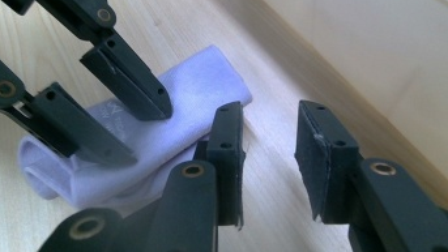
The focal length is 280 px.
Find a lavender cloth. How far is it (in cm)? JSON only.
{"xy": [204, 84], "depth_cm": 13.1}
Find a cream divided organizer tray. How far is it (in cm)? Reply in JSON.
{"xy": [408, 17], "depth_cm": 9.2}
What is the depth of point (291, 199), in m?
0.129
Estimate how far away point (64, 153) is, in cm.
9.6
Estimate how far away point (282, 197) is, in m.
0.130
